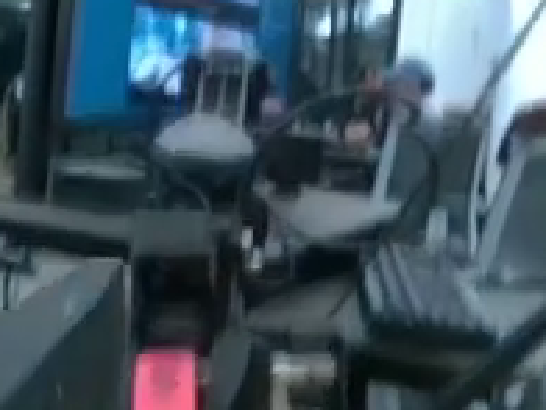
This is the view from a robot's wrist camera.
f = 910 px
In this photo, of point (146, 310) and point (516, 216), the more distant one is point (516, 216).
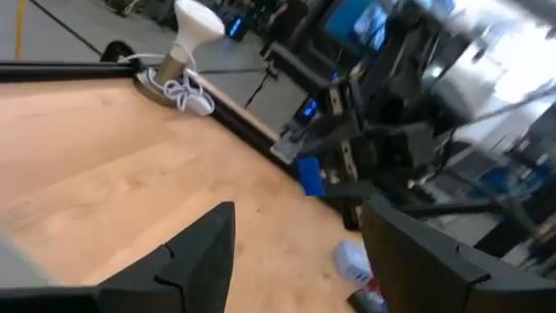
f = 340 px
In this photo, of point (217, 126) and point (282, 67), the more distant one is point (282, 67).
